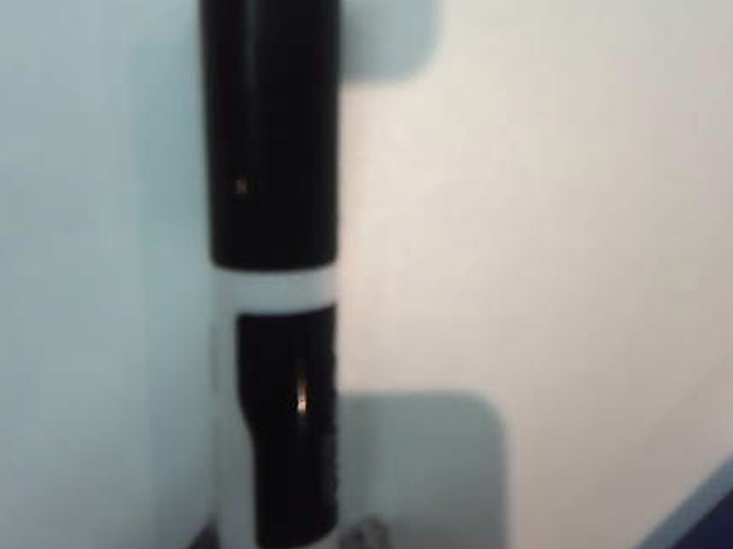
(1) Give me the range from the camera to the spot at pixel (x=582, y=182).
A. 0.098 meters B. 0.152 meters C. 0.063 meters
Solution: A. 0.098 meters
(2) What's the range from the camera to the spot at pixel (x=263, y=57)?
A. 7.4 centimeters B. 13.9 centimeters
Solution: A. 7.4 centimeters
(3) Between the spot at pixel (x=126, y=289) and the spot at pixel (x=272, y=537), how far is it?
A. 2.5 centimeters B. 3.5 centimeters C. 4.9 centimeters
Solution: B. 3.5 centimeters
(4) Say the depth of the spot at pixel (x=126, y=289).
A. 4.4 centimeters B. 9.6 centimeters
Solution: B. 9.6 centimeters
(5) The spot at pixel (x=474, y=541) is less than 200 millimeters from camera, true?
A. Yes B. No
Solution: A. Yes
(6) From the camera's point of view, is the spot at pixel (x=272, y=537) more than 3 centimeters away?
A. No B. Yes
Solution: B. Yes
